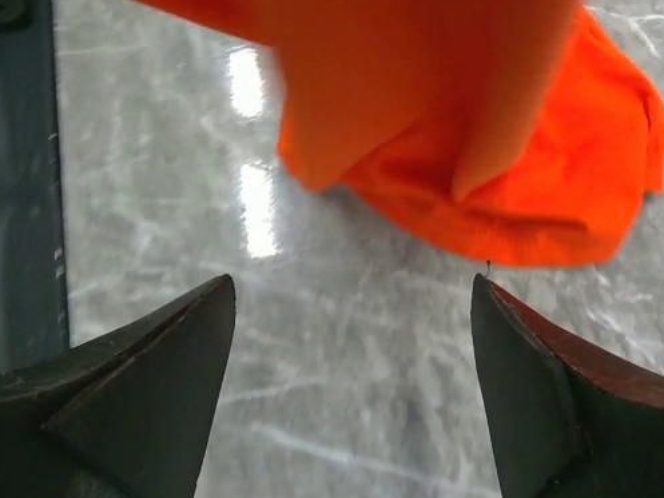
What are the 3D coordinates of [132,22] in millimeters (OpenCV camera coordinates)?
(-127, -145, 336)

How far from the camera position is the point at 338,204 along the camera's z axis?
0.309m

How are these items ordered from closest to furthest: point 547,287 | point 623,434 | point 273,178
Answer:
point 623,434 < point 547,287 < point 273,178

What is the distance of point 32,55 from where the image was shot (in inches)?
13.39

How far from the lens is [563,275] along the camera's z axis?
0.290 metres

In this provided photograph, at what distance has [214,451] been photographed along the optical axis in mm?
308

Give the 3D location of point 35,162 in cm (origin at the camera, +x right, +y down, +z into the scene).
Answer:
(-18.3, -5.4, 33.4)

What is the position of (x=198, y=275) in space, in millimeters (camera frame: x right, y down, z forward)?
(-78, 15, 317)

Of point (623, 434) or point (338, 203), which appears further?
point (338, 203)

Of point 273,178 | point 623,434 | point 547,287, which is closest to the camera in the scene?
point 623,434

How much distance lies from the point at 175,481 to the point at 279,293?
20.0 cm

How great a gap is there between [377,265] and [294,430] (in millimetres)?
105

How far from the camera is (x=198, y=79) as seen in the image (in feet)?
1.072

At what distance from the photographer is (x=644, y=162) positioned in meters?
0.280

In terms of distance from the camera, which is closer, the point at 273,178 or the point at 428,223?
the point at 428,223

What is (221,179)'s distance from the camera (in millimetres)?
320

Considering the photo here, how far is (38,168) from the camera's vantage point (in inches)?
13.11

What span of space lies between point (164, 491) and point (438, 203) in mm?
212

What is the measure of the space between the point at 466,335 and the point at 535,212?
7.8 cm

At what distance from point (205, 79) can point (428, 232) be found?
0.167 metres

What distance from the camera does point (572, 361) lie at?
8.6cm

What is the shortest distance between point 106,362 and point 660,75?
0.329 meters

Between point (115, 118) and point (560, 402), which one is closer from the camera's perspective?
point (560, 402)
